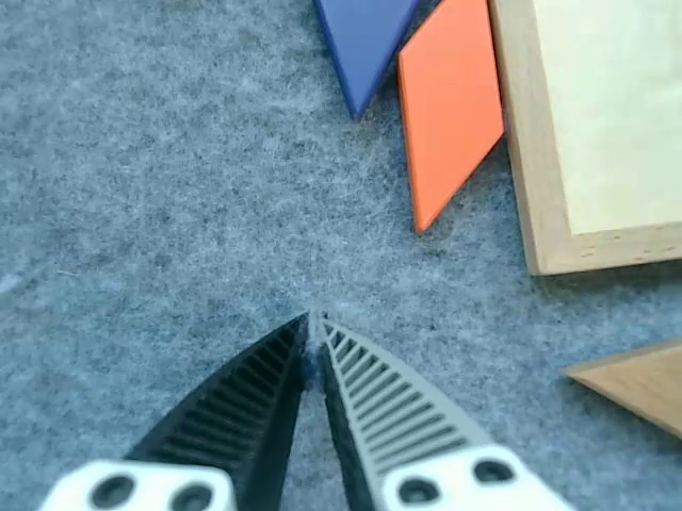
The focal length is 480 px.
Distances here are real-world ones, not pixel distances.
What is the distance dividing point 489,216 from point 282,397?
7.3 cm

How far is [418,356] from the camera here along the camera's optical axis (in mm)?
128

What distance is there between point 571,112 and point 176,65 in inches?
4.30

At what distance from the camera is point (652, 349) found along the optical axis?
120 mm

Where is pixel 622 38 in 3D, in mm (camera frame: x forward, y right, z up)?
(128, 75, 58)

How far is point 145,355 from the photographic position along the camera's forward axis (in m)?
0.13

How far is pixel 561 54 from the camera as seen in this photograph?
0.423 feet

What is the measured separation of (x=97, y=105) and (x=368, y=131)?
0.08 metres

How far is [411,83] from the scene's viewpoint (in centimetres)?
12.4

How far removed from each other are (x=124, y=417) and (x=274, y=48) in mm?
110

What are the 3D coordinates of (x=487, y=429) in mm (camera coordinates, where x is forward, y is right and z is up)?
(127, 38, -45)

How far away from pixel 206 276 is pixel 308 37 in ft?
0.24

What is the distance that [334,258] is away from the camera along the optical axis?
0.13 metres

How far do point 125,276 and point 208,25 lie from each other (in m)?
0.07

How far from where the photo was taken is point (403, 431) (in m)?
0.08

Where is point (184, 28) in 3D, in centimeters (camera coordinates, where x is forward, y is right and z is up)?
(13.8, -4.5, 6.5)

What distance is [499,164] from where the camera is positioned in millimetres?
131

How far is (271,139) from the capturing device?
0.13 metres
